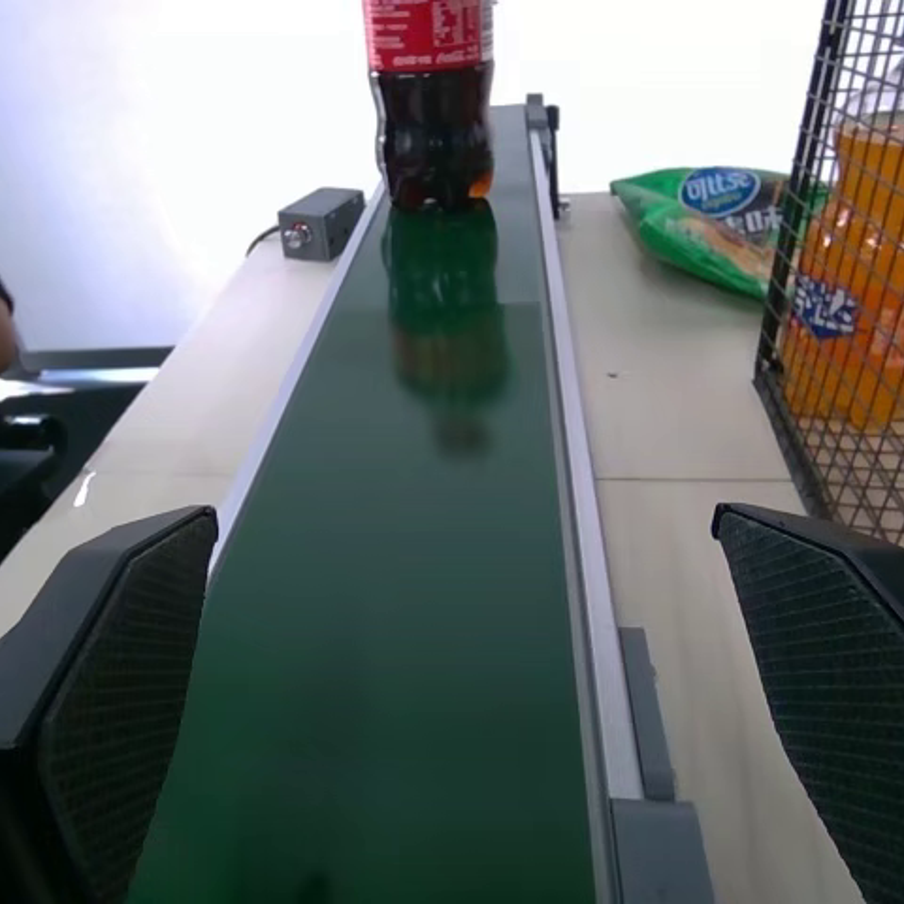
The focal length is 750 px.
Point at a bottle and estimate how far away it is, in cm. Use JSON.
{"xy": [426, 46], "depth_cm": 32.5}
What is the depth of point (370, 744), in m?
0.133
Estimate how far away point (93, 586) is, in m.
0.071
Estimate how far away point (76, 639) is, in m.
0.064
